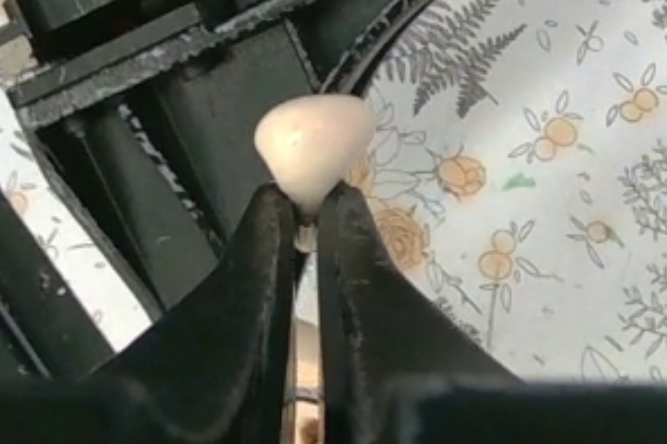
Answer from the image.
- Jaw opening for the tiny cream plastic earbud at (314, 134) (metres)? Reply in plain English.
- 0.015 meters or so.
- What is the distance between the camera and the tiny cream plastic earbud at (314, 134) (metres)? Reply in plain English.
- Its depth is about 0.138 meters.
